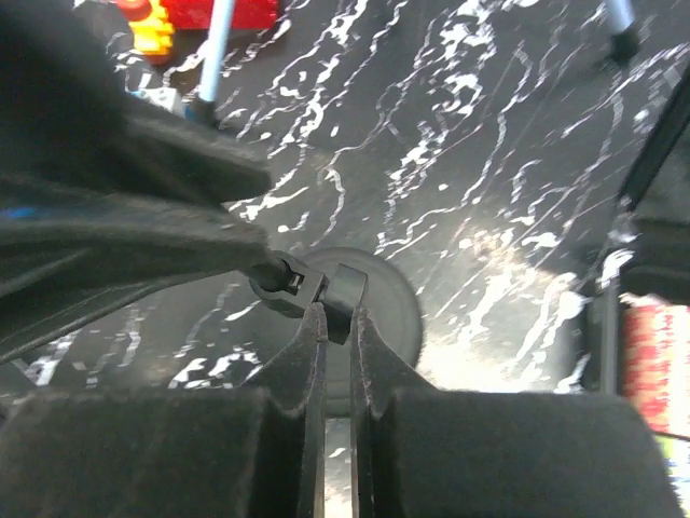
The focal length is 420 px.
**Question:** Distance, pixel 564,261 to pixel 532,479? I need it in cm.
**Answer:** around 29.6cm

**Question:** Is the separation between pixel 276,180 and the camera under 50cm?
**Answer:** yep

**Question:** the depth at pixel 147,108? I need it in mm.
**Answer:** around 82mm

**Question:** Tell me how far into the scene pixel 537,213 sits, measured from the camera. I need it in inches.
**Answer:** around 12.0in

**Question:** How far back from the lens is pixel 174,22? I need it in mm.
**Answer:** around 393mm

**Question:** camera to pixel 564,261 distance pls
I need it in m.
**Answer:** around 0.290m

